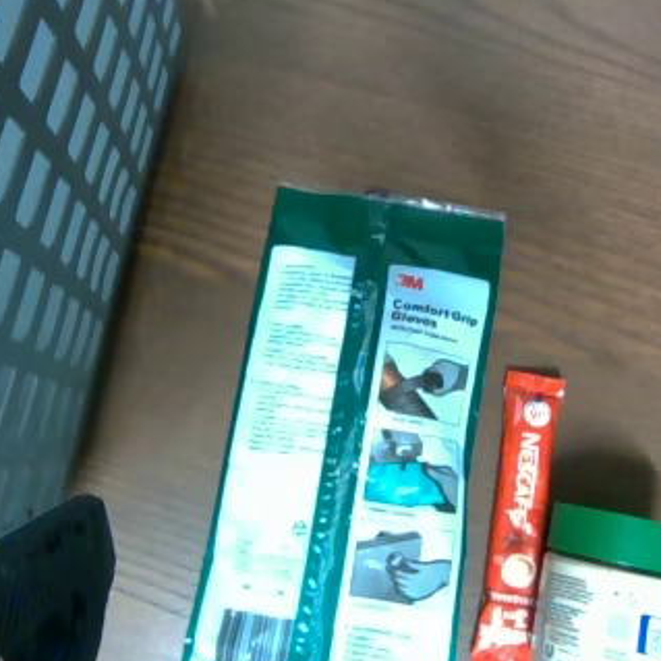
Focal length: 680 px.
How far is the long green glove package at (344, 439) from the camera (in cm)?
36.9
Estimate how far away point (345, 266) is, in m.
0.39
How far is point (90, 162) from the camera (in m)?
0.28
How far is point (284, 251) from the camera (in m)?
0.39
